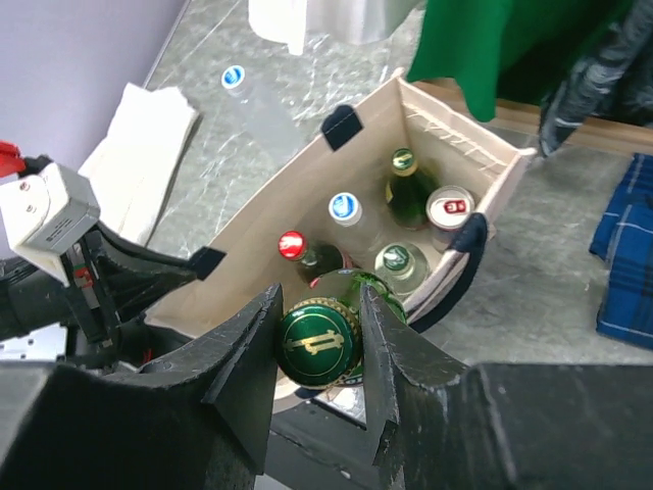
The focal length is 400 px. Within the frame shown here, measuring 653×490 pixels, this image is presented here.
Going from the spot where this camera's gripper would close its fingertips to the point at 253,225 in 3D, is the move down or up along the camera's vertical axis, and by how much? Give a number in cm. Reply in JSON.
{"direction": "up", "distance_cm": 3.6}

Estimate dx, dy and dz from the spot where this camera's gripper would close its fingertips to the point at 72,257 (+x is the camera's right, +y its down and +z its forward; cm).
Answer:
(-17.4, -0.8, 12.3)

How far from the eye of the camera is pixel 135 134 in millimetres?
750

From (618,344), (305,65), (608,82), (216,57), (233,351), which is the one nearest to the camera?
(233,351)

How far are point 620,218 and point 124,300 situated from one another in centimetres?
57.5

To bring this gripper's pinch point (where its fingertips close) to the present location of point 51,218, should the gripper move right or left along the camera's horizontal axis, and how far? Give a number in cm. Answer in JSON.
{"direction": "left", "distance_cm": 16.0}

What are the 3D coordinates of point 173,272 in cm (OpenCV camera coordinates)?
(-14.8, 2.7, 37.0)

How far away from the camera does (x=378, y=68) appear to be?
2.224 feet

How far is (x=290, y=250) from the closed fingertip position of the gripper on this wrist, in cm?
22.4

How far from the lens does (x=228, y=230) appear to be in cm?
39.2

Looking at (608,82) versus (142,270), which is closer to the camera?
(142,270)

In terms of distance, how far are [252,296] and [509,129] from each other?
1.447 feet

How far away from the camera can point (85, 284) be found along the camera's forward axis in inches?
11.28

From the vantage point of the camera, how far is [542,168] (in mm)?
570

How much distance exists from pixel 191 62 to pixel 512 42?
60.5 cm

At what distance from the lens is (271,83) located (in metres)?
0.727

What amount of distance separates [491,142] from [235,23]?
25.74 inches

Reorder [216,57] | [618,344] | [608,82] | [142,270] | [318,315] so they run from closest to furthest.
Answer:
[318,315] → [142,270] → [608,82] → [618,344] → [216,57]

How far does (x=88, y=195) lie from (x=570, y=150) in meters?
0.593

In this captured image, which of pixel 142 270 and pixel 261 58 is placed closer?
pixel 142 270

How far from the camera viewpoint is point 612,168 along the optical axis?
0.545m

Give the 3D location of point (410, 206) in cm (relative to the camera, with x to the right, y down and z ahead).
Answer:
(9.7, -4.5, 50.8)

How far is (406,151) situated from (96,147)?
2.227 ft

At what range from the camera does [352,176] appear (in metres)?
0.453

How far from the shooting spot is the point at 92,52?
74.0 cm

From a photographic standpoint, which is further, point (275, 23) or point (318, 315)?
point (275, 23)

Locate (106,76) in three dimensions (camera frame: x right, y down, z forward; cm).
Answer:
(-44.5, -32.5, 77.6)
